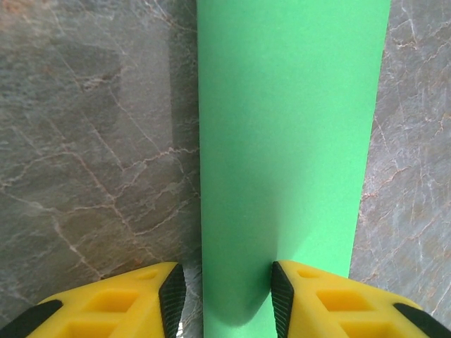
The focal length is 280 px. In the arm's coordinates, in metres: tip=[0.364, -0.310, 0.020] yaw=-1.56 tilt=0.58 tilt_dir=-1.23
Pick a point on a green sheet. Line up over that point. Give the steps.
Green sheet: pixel (289, 67)
Where the gripper would land: (225, 272)
Gap right in the picture ≈ 0.022 m
Gap up in the picture ≈ 0.066 m
Picture right, in the arm's axes = (cos(yaw), sin(yaw)) = (cos(-1.56), sin(-1.56)) = (0.011, -1.000)
Picture up, in the arm's axes = (-sin(yaw), cos(yaw)) = (1.000, 0.011)
Move = gap right · picture right + gap up · picture up = 0.022 · (0.011, -1.000) + 0.066 · (1.000, 0.011) = (0.066, -0.021) m
Goal = tip + move = (0.364, -0.310) + (0.066, -0.021) = (0.430, -0.331) m
Distance to move = √(0.066² + (-0.021)²) = 0.069 m
Lined up already (within 0.02 m)? 0.069 ≥ 0.02, so no
